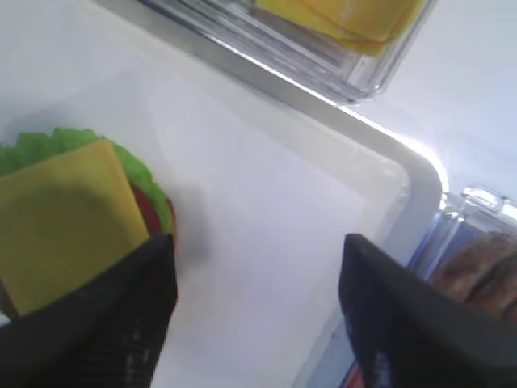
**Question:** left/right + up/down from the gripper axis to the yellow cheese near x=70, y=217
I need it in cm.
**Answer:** The gripper should go 9.6 centimeters to the left and 2.3 centimeters down.

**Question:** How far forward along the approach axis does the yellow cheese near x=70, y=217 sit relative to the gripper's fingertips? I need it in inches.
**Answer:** Close to 3.0 inches.

